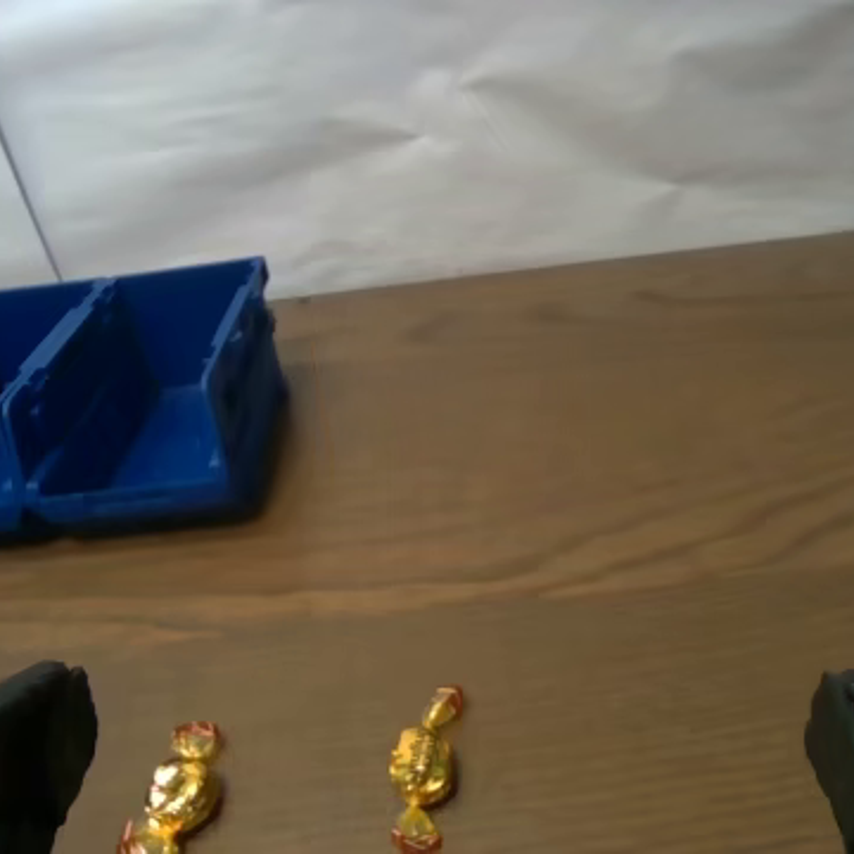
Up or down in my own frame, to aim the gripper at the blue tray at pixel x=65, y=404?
It's down in the gripper's frame.
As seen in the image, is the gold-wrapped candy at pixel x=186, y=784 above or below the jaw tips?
The gold-wrapped candy at pixel x=186, y=784 appears below the jaw tips in the image.
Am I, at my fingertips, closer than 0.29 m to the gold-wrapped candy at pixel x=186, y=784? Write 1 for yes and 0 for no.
1
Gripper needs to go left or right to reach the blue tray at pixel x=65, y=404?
Left, no doubt.
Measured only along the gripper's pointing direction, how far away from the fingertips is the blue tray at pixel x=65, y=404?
Close to 0.272 m.
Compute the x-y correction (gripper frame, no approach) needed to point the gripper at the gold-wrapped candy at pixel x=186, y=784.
Move 0.094 m left and 0.153 m down.
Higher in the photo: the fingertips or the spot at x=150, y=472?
The spot at x=150, y=472 is higher in the photo.
